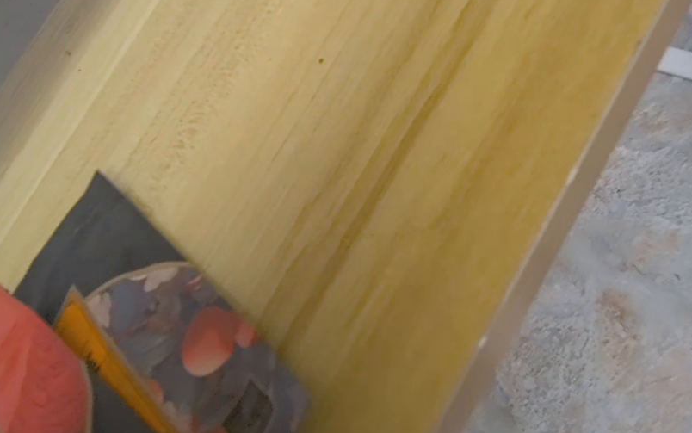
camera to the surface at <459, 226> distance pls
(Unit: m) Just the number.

0.092

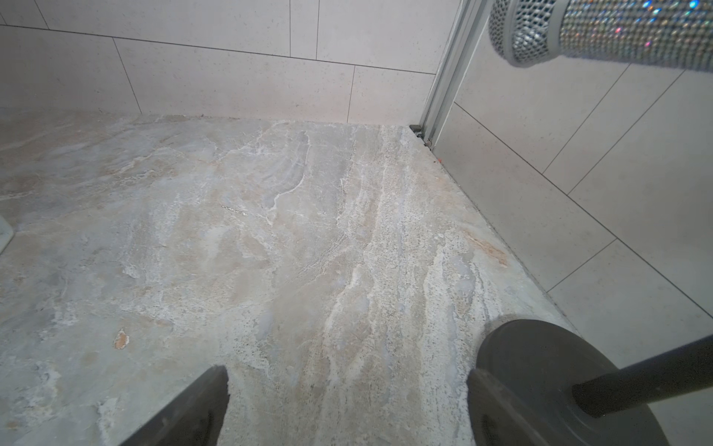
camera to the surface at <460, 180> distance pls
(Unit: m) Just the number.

0.406

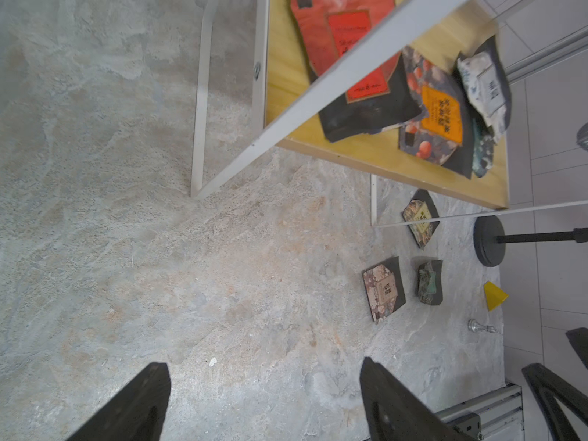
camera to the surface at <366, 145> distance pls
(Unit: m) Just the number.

0.168

